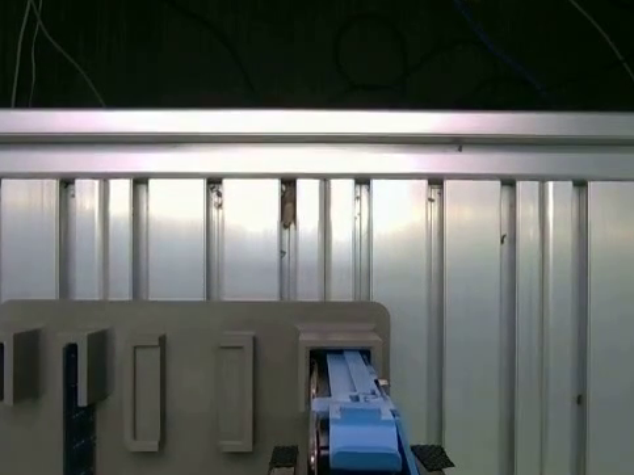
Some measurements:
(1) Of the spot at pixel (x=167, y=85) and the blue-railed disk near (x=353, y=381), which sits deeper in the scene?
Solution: spot at pixel (x=167, y=85)
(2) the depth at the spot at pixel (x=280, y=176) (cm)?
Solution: 28.4
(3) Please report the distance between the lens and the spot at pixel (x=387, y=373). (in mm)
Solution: 273
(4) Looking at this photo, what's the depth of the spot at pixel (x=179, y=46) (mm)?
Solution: 1126
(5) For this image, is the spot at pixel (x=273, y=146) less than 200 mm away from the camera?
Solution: nope
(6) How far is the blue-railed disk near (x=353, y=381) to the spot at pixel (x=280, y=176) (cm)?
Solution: 14.0
